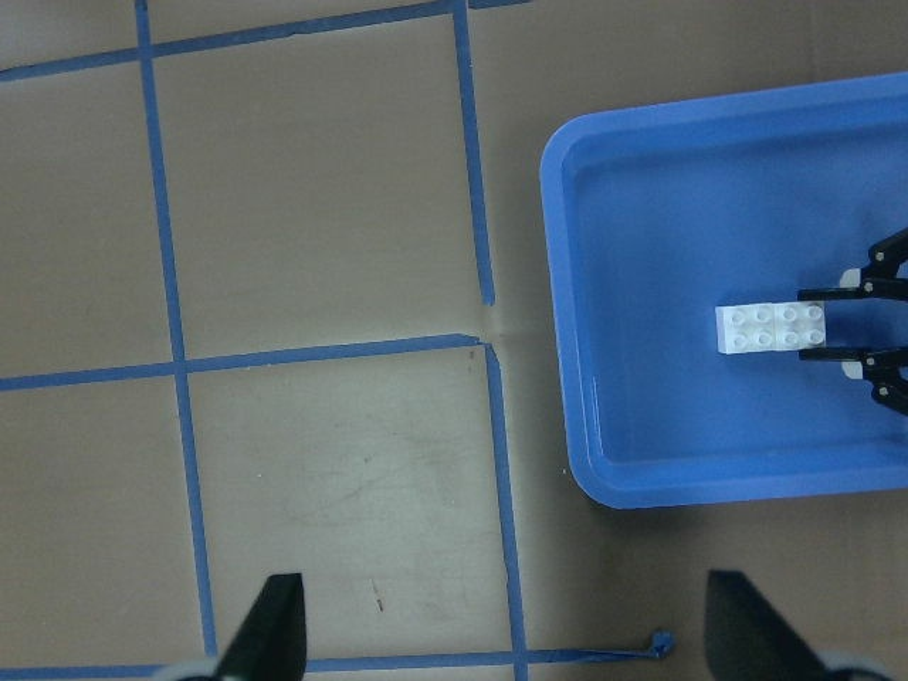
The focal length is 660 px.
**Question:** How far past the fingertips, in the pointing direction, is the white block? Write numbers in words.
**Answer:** twenty-eight centimetres

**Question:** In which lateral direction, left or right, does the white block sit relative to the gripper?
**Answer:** right

